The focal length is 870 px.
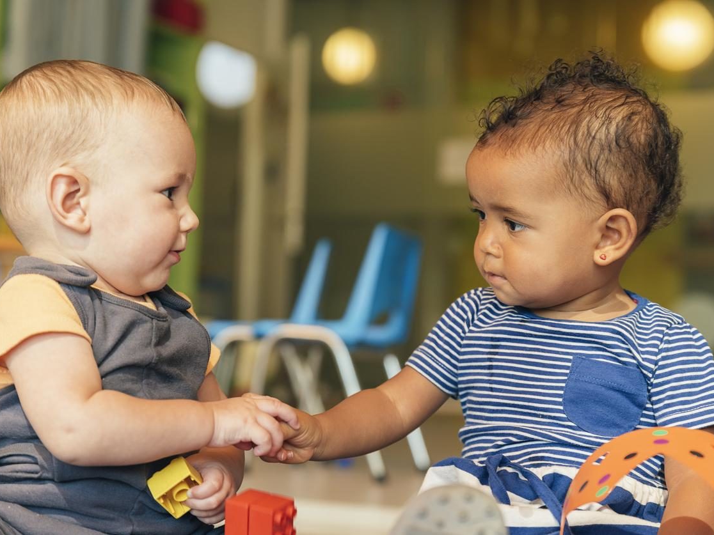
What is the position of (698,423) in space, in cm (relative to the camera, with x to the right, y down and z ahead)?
(30, 14, 77)

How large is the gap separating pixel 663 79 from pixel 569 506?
4.80m

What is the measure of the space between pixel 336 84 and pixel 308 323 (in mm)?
2889

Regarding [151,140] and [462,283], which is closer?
[151,140]

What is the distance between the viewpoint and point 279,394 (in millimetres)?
4525

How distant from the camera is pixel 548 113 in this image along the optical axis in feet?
2.87

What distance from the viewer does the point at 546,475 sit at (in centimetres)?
78

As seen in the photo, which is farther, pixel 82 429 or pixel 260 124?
pixel 260 124

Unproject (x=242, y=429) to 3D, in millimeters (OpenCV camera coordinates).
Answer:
(-91, 128, 690)

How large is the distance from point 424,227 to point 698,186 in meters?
1.58

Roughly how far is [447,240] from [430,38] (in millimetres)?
1283

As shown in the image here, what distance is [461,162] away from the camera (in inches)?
206

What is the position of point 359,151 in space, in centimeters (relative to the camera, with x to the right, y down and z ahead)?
(1, -72, 541)

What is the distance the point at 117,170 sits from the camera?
0.72m

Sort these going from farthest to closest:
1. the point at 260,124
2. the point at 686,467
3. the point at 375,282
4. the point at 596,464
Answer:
the point at 260,124
the point at 375,282
the point at 686,467
the point at 596,464

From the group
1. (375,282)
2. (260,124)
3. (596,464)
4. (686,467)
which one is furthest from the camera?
(260,124)

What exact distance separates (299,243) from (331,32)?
5.30ft

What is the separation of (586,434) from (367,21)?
505 cm

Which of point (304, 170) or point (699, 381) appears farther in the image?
point (304, 170)

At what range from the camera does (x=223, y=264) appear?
481cm

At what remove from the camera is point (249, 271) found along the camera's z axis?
5019 mm

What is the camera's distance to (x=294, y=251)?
5.34 metres

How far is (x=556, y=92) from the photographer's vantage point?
908mm
